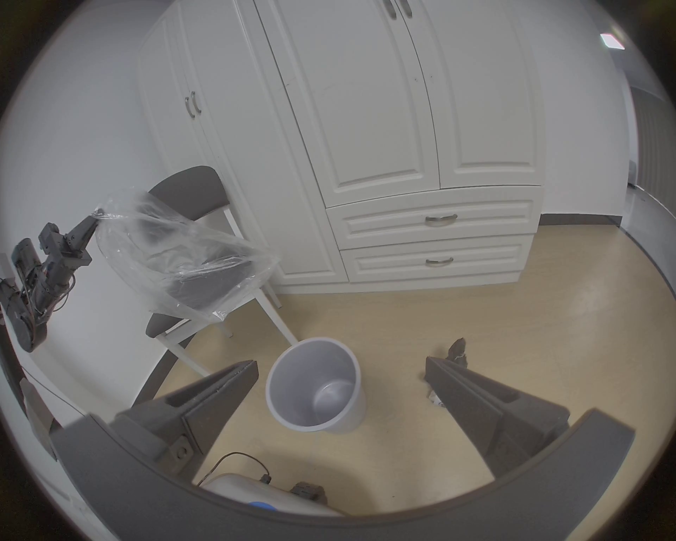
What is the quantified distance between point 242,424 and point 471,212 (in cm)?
110.1

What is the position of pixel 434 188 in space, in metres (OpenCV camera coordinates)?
(0.307, -0.263, 0.512)

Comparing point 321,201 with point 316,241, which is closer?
point 321,201

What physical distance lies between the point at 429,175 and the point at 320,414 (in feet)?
2.71

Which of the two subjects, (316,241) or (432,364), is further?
(316,241)

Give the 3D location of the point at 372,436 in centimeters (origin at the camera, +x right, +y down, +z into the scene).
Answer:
(9.8, 46.6, 40.3)

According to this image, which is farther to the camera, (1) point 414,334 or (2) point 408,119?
(1) point 414,334

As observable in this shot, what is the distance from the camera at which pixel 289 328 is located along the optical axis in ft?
2.75

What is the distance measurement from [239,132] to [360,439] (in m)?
1.08

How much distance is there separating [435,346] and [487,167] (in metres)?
0.61

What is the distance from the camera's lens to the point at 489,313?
22.94 inches

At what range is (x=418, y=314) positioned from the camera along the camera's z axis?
69.7 cm

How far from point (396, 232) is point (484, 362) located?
0.54 metres

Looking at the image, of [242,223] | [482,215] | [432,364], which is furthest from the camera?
[242,223]

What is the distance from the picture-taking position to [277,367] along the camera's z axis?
41.9 centimetres

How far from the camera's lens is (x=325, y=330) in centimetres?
77.3

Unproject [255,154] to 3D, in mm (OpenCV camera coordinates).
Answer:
(-300, -427, 563)

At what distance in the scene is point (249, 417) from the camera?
0.52 metres

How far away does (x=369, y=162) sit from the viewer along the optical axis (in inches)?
20.26

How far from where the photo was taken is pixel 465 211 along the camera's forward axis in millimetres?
517

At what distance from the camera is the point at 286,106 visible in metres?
0.44

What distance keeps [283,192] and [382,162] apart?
1.221 ft

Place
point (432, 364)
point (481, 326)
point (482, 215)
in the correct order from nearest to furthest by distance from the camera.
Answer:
point (432, 364) → point (482, 215) → point (481, 326)
